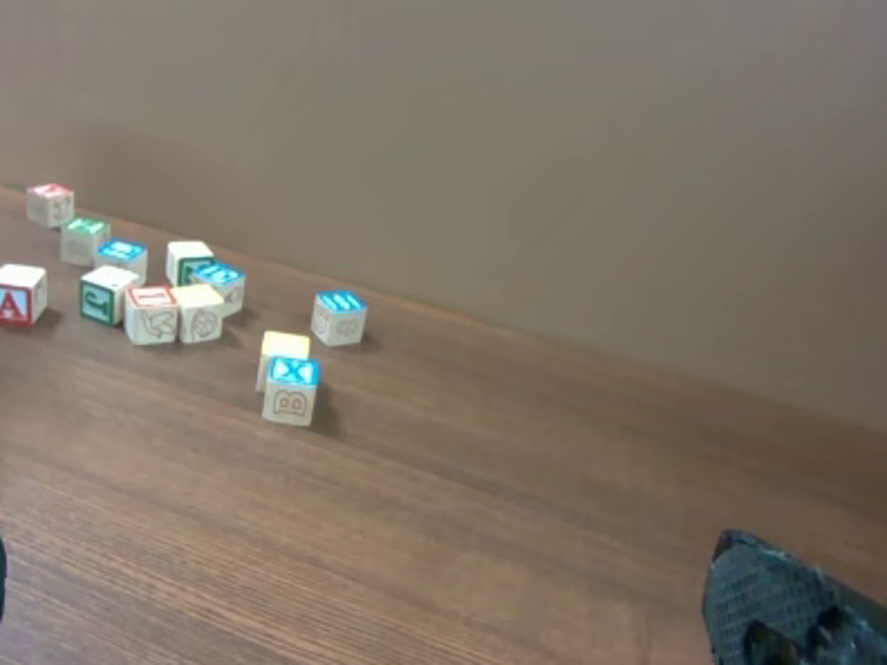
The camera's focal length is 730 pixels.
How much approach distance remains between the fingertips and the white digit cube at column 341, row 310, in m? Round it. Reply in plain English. Along where the gripper points, the separation between its tips and the white digit cube at column 341, row 310 is 0.42 m.
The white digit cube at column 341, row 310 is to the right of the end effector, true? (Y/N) N
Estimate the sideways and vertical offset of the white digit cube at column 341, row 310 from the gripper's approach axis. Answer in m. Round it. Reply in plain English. In the gripper's frame, pointing the fingers straight at the white digit cube at column 341, row 310 calls for a shift of 0.01 m to the left and 0.16 m down.
